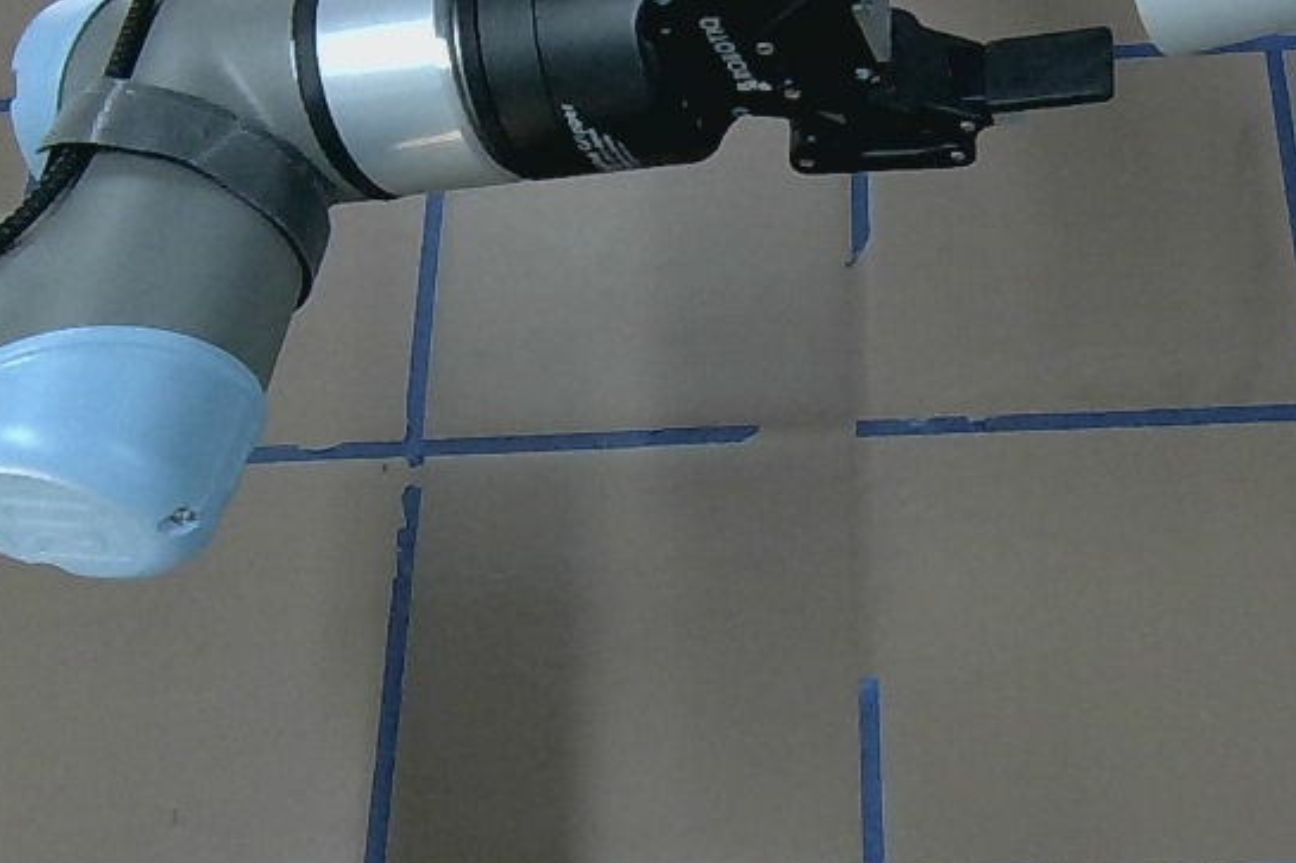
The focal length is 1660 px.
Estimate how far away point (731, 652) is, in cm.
83.5
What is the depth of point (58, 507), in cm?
42.8
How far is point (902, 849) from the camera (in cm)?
79.4
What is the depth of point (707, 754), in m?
0.81
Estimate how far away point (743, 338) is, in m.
0.91
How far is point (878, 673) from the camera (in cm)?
82.9
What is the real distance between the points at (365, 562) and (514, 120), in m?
0.46
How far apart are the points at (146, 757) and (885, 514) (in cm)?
39.1
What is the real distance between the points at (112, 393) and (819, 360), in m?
0.52
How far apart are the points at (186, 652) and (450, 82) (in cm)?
49.7
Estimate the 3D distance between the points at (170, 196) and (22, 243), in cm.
3.9
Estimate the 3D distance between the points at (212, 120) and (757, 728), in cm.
44.5
